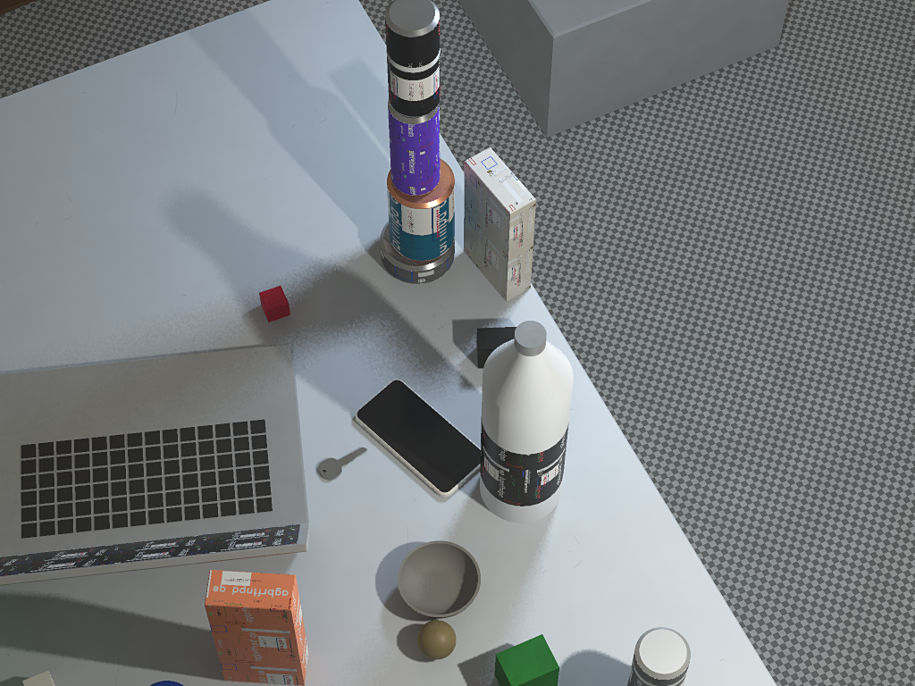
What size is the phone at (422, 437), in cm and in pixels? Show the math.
Actual size ≈ 14.3 cm
Edges: (374, 395), (467, 478)
Size in pixels = √((467 − 374)² + (478 − 395)²) = 125 px
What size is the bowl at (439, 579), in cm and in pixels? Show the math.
Actual size ≈ 8.5 cm
Edges: (398, 579), (480, 579)
Size in pixels = 480 − 398 = 82 px
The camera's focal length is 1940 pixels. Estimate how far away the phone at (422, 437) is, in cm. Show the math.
Depth = focal length × actual size ÷ size in pixels = 1940 × 14.3 ÷ 125 = 221.9 cm
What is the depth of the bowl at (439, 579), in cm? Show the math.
Depth = focal length × actual size ÷ size in pixels = 1940 × 8.5 ÷ 82 = 201.1 cm
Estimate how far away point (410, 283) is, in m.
2.208
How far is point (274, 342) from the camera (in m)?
2.172
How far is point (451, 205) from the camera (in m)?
2.127
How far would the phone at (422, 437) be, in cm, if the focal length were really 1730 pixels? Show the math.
Depth = focal length × actual size ÷ size in pixels = 1730 × 14.3 ÷ 125 = 197.9 cm
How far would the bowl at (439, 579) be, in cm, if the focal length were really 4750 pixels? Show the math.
Depth = focal length × actual size ÷ size in pixels = 4750 × 8.5 ÷ 82 = 492.4 cm
